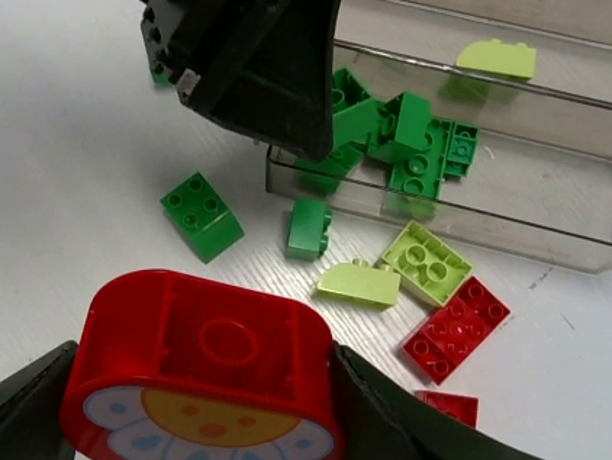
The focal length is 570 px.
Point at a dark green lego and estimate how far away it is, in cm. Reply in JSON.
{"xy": [308, 241], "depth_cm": 33.8}
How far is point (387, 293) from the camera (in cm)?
33.2
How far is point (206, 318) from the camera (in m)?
0.125
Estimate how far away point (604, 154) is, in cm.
36.5
